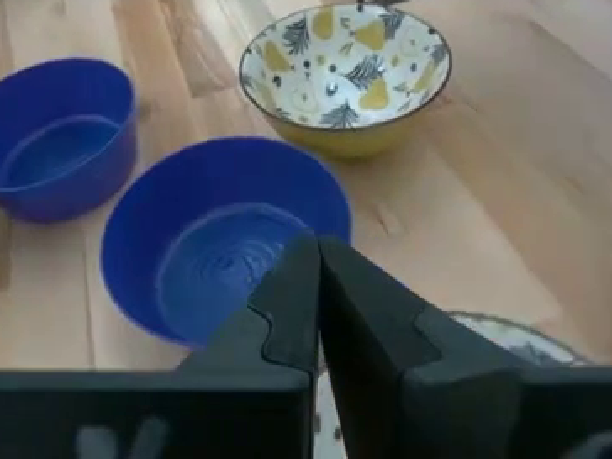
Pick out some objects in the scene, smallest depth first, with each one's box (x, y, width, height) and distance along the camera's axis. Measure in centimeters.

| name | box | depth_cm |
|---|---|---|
| blue plastic bowl | [101, 138, 250, 208] | 30.6 |
| yellow pear-patterned bowl | [239, 5, 213, 153] | 36.6 |

